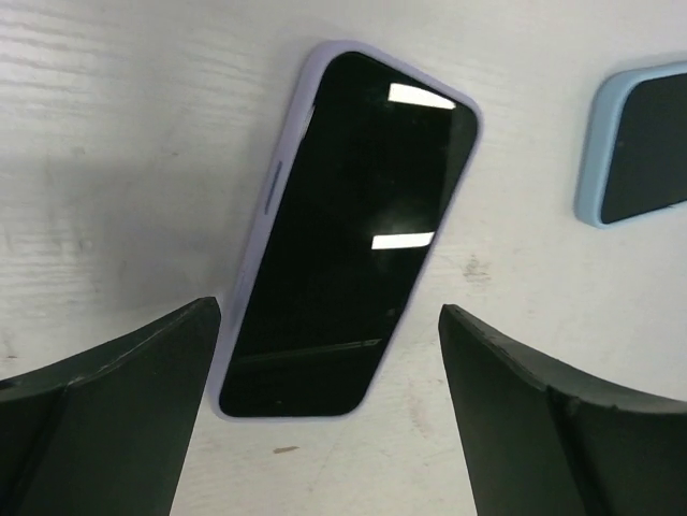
max dimension of the lavender-cased phone (cm): 15.3
the lavender-cased phone camera depth (cm): 16.5
